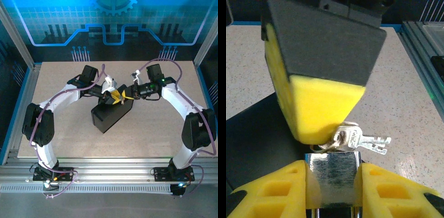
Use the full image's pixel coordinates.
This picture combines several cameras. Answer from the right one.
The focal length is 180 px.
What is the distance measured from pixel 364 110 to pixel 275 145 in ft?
0.891

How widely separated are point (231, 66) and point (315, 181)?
459mm

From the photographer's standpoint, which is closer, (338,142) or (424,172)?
(338,142)

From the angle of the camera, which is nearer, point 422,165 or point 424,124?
point 422,165

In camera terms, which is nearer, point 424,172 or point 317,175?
point 317,175

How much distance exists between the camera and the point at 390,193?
0.234 ft

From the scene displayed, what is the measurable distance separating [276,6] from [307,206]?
0.085 metres

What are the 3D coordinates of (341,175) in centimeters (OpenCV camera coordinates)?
(0.3, 3.2, 8.4)

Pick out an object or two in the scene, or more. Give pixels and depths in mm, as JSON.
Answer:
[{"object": "aluminium rail", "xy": [441, 82], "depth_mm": 439}, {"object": "silver padlock", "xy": [332, 182], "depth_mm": 83}]

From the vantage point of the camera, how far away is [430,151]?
319mm

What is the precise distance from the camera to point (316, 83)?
2.87 inches

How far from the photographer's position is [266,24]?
0.085 meters

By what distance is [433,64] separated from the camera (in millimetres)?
483

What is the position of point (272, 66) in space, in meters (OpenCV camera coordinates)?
(-0.036, -0.024, 0.101)

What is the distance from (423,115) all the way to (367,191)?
351 mm

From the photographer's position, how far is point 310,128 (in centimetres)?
8.6

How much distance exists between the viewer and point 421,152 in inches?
12.46

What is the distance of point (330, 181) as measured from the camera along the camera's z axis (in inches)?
3.27
